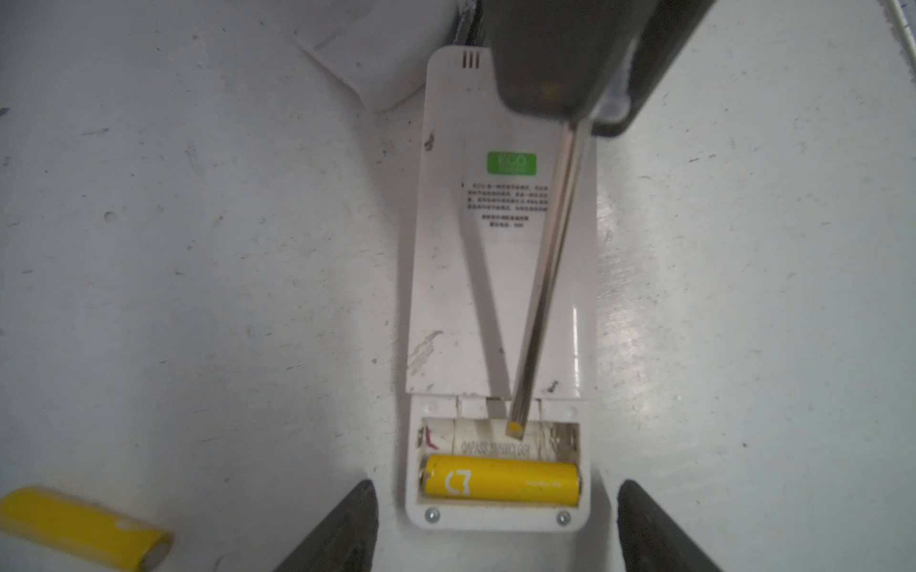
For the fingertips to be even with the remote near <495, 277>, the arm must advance 2.7 centimeters.
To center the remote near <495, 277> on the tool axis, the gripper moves 0.3 centimeters right and 5.3 centimeters up.
